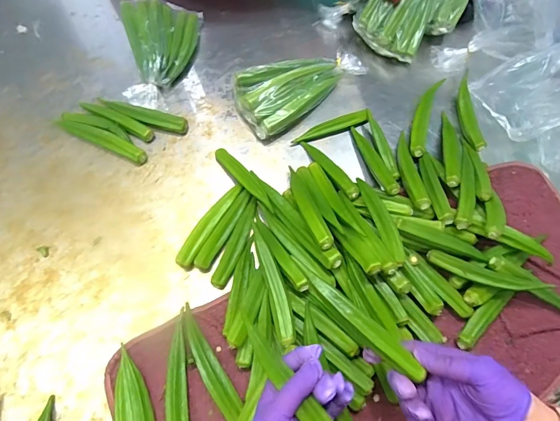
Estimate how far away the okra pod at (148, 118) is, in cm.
56.2
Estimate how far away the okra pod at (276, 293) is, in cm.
43.5
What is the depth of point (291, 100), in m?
0.55
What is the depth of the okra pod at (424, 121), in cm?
56.3
